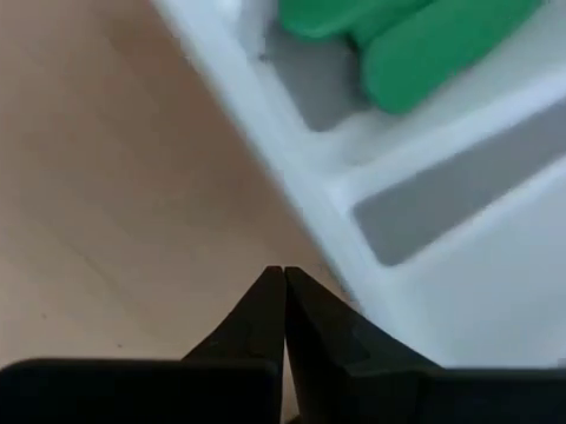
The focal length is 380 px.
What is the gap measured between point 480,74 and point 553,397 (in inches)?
4.18

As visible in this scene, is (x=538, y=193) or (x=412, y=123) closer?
(x=412, y=123)

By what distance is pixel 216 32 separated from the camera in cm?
9.5

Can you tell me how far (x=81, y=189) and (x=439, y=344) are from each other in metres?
0.14

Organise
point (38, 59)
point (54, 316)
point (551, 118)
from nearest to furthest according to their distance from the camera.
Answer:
point (38, 59)
point (54, 316)
point (551, 118)

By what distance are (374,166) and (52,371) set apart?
0.11 m

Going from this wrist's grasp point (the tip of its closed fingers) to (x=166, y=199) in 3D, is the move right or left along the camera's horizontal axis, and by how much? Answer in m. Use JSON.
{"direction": "left", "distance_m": 0.034}

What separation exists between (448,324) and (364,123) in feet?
0.30

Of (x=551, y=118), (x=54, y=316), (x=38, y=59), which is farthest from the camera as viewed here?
(x=551, y=118)

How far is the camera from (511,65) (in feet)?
0.40

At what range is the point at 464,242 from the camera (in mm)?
144

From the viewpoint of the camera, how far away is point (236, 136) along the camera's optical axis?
0.357 feet

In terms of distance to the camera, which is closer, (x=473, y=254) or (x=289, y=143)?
(x=289, y=143)

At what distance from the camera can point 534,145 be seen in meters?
0.14

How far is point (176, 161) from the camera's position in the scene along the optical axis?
106 millimetres

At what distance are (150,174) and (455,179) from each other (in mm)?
99

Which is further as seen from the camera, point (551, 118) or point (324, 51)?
point (551, 118)

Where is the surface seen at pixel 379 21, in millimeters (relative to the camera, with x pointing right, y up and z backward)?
(24, 49, -101)

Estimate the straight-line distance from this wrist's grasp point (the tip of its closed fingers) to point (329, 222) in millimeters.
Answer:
28

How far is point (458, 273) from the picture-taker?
148 millimetres

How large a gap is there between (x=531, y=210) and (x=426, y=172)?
4.8 cm

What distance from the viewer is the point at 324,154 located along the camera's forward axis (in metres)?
0.12

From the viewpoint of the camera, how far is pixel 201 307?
0.421 feet

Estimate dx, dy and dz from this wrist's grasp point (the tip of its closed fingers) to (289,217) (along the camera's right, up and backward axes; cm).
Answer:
(0.1, 1.8, -1.5)

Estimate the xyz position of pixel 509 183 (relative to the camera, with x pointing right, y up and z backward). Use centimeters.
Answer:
(7.8, 1.0, -13.9)

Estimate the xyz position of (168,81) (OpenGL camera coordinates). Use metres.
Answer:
(-0.030, 0.034, -0.097)

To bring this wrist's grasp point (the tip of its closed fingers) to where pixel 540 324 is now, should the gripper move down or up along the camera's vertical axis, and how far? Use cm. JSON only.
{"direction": "down", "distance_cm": 2.7}
